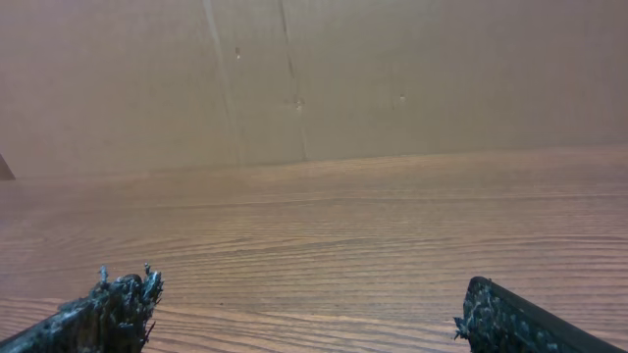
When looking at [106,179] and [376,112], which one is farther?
[106,179]

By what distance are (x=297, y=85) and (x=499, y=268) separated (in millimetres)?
437

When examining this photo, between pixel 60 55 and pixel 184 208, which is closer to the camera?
pixel 184 208

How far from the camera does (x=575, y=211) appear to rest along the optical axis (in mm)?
385

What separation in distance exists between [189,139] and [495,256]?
1.986ft

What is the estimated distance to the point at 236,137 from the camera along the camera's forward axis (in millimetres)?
669

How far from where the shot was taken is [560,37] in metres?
0.482

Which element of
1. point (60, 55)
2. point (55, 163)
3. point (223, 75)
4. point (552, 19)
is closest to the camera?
point (552, 19)

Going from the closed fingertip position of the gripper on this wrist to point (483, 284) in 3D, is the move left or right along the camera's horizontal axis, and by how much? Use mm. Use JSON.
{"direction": "right", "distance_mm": 47}

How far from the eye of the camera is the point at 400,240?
38.9 cm

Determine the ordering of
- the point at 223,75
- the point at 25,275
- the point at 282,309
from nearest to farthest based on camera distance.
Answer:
the point at 282,309 → the point at 25,275 → the point at 223,75

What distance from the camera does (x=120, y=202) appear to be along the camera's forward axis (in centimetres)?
61.6

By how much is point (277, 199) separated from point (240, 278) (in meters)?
0.180

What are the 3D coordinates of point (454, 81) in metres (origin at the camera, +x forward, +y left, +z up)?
(0.539, -0.244, 0.158)

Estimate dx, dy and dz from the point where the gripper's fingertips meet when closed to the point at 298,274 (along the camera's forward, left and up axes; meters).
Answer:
(0.268, 0.014, -0.078)

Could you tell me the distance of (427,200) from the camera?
45.7 centimetres

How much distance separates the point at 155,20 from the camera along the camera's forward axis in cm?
59.8

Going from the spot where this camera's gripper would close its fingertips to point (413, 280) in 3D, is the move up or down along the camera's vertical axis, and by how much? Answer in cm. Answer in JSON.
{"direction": "down", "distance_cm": 7.5}

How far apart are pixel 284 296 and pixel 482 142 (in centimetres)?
45.3

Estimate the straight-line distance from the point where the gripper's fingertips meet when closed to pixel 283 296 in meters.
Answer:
0.261

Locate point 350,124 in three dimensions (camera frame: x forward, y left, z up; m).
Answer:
(0.607, -0.075, 0.097)

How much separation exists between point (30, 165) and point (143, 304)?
100.9cm

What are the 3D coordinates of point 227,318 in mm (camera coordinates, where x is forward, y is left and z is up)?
(322, 85, -146)

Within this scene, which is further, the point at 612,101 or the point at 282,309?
the point at 612,101

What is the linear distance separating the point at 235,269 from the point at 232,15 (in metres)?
0.442

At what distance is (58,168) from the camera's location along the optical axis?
810 mm

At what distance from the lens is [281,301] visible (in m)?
0.331
